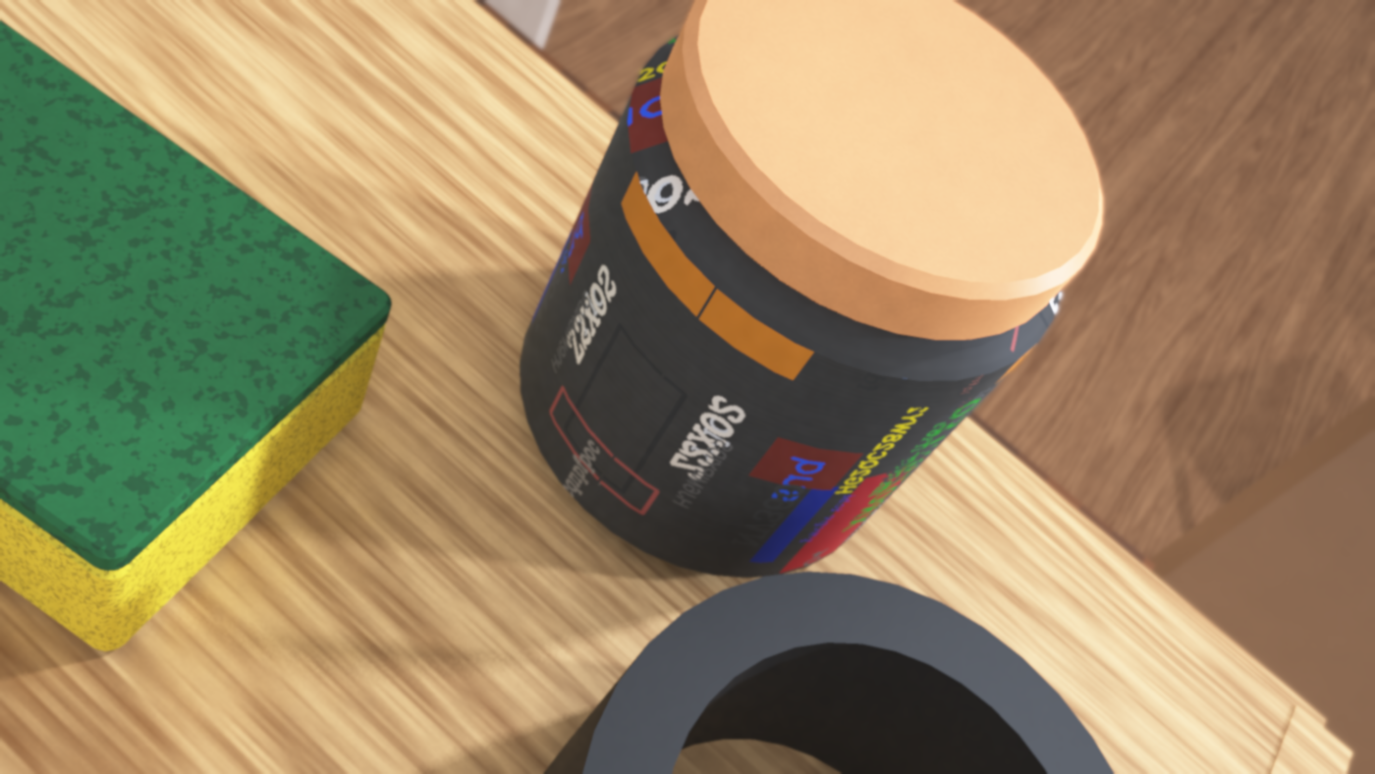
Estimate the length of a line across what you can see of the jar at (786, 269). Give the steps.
Actual size ≈ 8.2 cm
Opposite edges: (600, 163), (994, 387)
Size in pixels = √((994 - 600)² + (387 - 163)²) = 453 px
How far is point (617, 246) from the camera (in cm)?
22.9
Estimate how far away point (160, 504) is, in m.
0.202
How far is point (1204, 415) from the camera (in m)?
2.450
